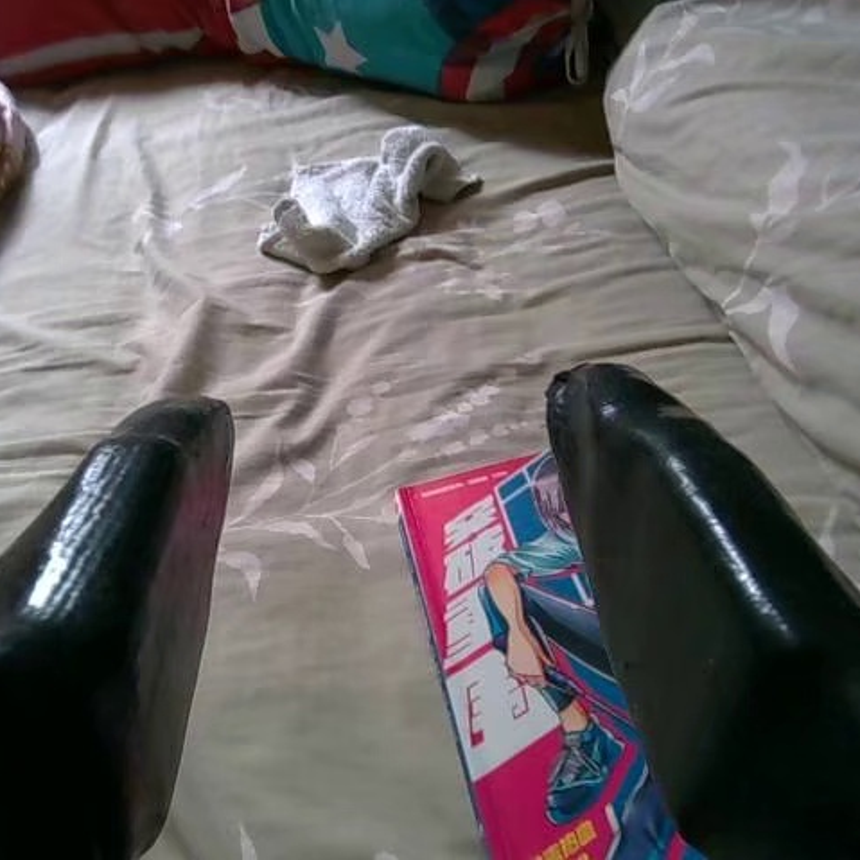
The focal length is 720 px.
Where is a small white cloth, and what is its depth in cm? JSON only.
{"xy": [361, 200], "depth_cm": 59.6}
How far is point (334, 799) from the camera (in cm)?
29.3
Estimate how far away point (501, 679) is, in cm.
30.8
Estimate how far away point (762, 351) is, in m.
0.387
